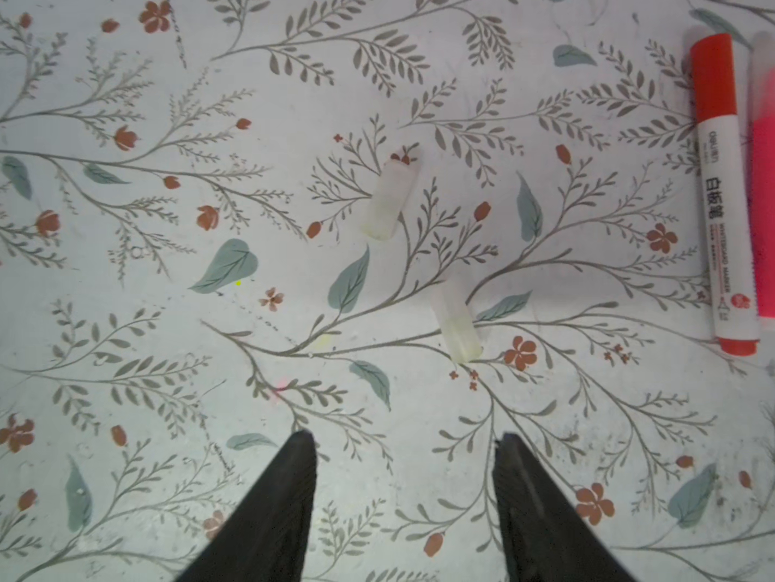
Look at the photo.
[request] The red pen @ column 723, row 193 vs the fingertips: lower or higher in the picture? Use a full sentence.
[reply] The red pen @ column 723, row 193 is higher in the picture.
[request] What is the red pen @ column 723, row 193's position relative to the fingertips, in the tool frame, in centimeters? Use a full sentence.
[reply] From the current fingertip position, the red pen @ column 723, row 193 is reached by moving 15.3 cm to the right, 3.0 cm up and 10.2 cm forward.
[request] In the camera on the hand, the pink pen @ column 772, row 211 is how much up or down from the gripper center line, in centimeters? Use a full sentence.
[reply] Viewed through the wrist-mounted camera, the pink pen @ column 772, row 211 is displaced vertically from the gripper's boresight by 2.4 cm up.
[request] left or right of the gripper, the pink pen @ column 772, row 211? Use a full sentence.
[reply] The pink pen @ column 772, row 211 lies to the gripper's right.
